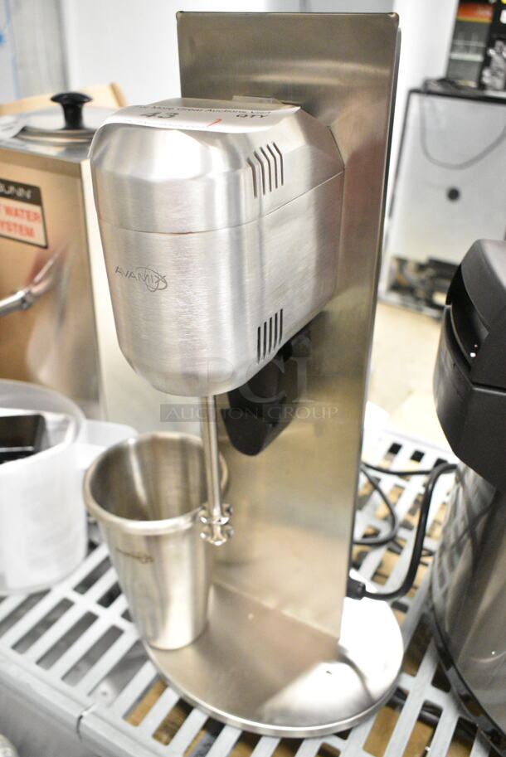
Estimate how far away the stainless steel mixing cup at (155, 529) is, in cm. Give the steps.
Edge pixels: (143, 435), (165, 651)
True span ~ 18.7 cm
Span in pixels = sqrt((165 - 143)**2 + (651 - 435)**2) = 217 px
Focal length ~ 650 px
Depth = focal length * true span / span in pixels = 650 * 18.7 / 217 = 56.0 cm
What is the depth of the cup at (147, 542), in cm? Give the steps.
Edge pixels: (144, 435), (156, 649)
True span ~ 18.5 cm
Span in pixels = sqrt((156 - 144)**2 + (649 - 435)**2) = 214 px
Depth = focal length * true span / span in pixels = 650 * 18.5 / 214 = 56.2 cm
